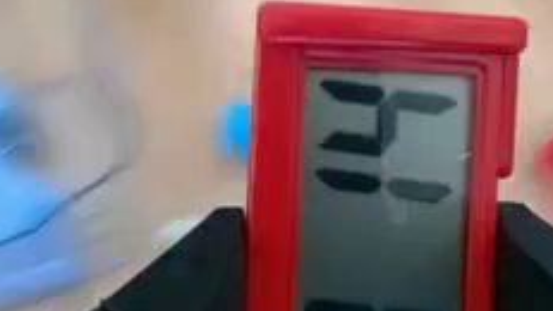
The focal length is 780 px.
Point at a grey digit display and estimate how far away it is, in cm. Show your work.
Pixel: (381, 259)
Opposite edges: (300, 247), (463, 254)
Size in the image = √((463 - 300)² + (254 - 247)²) = 163 px
Physical size ≈ 2.1 cm
Depth = focal length · physical size / size in the image = 780 · 2.1 / 163 = 10.0 cm
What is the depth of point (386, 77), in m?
0.100
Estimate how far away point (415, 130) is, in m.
0.099
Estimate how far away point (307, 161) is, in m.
0.099
